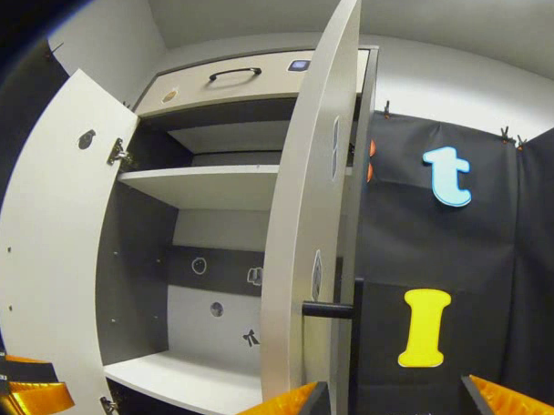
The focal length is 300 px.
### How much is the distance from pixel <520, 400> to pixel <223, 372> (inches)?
~25.6 inches

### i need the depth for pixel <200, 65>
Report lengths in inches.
~23.1 inches

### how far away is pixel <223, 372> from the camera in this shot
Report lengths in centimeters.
~56.8 centimeters

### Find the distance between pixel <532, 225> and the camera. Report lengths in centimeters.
~74.0 centimeters

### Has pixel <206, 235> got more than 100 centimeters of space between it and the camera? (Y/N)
N

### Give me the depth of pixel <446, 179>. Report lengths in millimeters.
~923 millimeters

